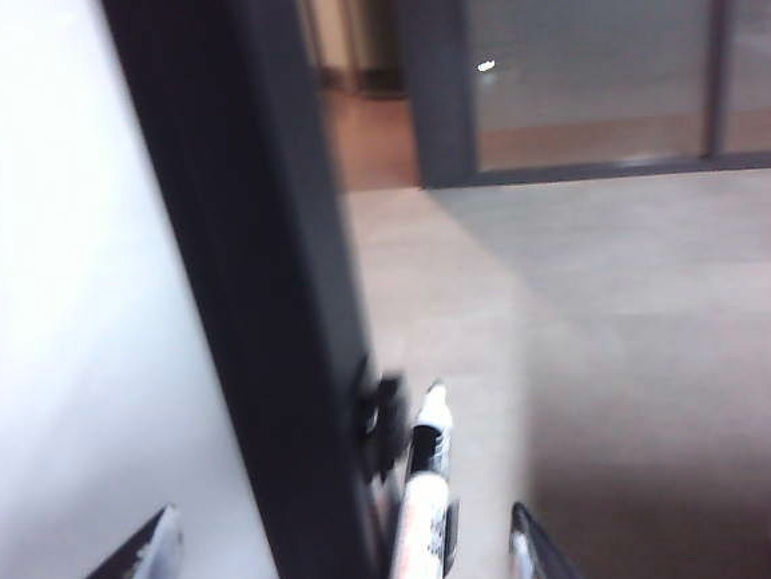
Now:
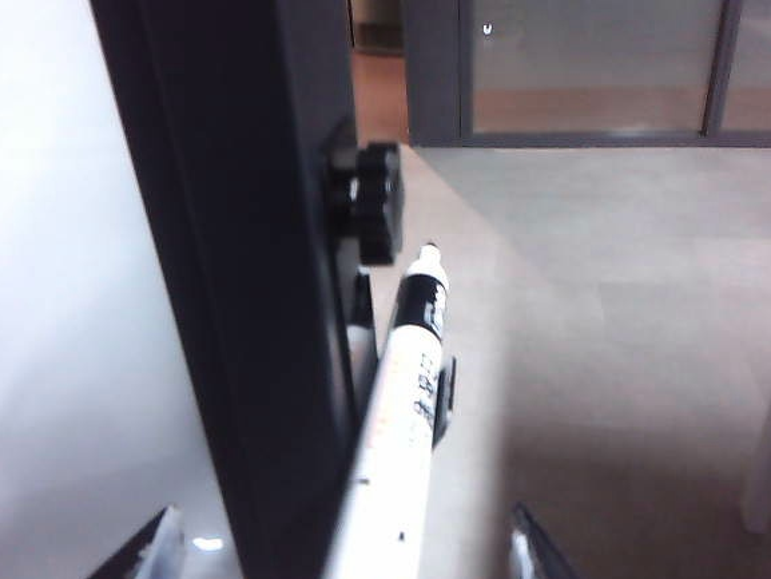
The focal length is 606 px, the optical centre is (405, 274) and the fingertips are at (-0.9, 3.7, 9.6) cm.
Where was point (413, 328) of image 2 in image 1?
[423, 478]
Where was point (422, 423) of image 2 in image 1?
[434, 563]
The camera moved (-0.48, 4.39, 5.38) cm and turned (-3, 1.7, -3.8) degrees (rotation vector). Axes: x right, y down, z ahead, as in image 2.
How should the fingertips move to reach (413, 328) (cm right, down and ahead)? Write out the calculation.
Same point in image 1: (423, 478)
Lens distortion: small
Without the rotation = (423, 478) rotated by (3, -1.7, 3.8) degrees = (393, 443)
Shift in y = 443 - 328 = 115 px
Pixels from centre = 443 - 274 = 169 px
Depth = (focal length * move down - pixels from centre * move ahead) / shift = (606 * 4.39 - 169 * 5.38) / 115 = (2660.34 - 909.22) / 115 = 1751.12 / 115 = 15.2 cm
Right of the camera = (x - centre x) * depth / focal length = (413 - 405) * 15.2 / 606 = 0.2 cm
Down from the camera = (y - centre y) * depth / focal length = (328 - 274) * 15.2 / 606 = 1.4 cm
From the fingertips = (right, down, depth) - fingertips = (0.2, 1.4, 15.2) - (-0.9, 3.7, 9.6) = (1.1, -2.3, 5.6) cm
Between the fingers? no
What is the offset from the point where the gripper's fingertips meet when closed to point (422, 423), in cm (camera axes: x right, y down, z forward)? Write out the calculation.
Same point in image 1: (434, 563)
Lens distortion: small
Without the rotation = (434, 563) rotated by (3, -1.7, 3.8) degrees = (398, 526)
Shift in y = 526 - 423 = 103 px
Pixels from centre = 526 - 274 = 252 px
Depth = (focal length * move down - pixels from centre * move ahead) / shift = (606 * 4.39 - 252 * 5.38) / 103 = (2660.34 - 1355.76) / 103 = 1304.58 / 103 = 12.7 cm
Right of the camera = (x - centre x) * depth / focal length = (422 - 405) * 12.7 / 606 = 0.4 cm
Down from the camera = (y - centre y) * depth / focal length = (423 - 274) * 12.7 / 606 = 3.1 cm
From the fingertips = (right, down, depth) - fingertips = (0.4, 3.1, 12.7) - (-0.9, 3.7, 9.6) = (1.3, -0.6, 3.1) cm
Between the fingers? no
